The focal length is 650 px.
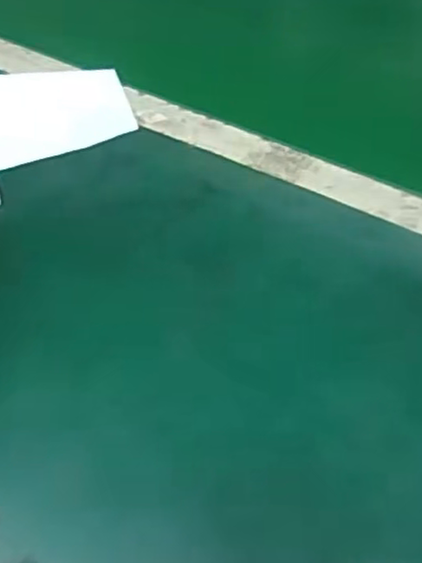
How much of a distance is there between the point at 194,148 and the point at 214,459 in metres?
0.248

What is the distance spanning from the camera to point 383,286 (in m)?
0.431

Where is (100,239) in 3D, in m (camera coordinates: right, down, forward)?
(-0.079, -0.030, 0.469)

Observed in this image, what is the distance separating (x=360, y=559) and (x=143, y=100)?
390mm

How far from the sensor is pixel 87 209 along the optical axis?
0.483 metres

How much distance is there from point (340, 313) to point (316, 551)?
5.57 inches

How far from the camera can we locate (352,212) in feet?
1.539

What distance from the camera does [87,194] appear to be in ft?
1.608

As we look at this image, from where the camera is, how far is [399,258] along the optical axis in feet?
1.464

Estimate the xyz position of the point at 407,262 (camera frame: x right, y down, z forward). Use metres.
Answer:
(0.134, -0.013, 0.444)

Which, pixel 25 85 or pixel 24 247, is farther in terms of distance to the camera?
pixel 25 85

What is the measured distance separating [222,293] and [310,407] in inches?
3.77

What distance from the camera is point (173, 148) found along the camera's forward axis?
1.700ft

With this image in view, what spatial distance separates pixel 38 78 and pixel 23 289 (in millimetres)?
216

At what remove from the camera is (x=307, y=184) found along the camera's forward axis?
0.492m

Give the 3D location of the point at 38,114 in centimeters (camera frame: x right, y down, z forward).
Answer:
(-14.4, -13.9, 53.5)

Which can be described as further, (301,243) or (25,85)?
(25,85)

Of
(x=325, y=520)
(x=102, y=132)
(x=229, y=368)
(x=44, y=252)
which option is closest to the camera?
(x=325, y=520)

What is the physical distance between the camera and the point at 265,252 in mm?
451

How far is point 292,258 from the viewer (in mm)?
444

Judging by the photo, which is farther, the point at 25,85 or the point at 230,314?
the point at 25,85

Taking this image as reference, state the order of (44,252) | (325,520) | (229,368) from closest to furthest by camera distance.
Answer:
(325,520)
(229,368)
(44,252)

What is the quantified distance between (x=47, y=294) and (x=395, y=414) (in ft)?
0.788
